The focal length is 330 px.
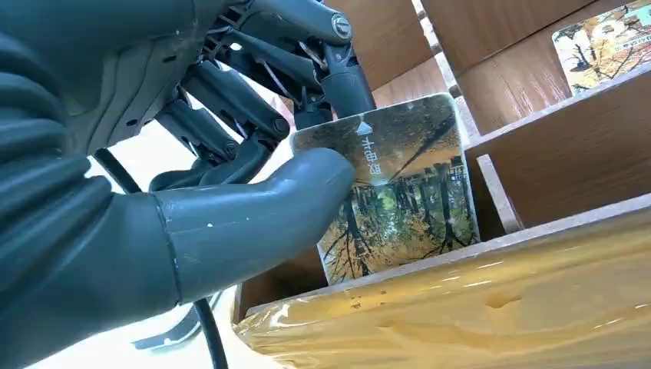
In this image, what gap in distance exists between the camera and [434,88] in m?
0.202

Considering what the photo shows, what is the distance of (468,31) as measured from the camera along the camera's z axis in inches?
7.21

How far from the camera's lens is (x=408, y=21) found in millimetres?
203

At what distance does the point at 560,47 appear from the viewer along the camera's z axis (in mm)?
163

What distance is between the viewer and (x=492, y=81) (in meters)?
0.180

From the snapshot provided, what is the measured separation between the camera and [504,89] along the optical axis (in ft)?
0.568

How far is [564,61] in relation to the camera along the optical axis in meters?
0.158

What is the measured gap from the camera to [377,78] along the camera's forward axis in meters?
0.225
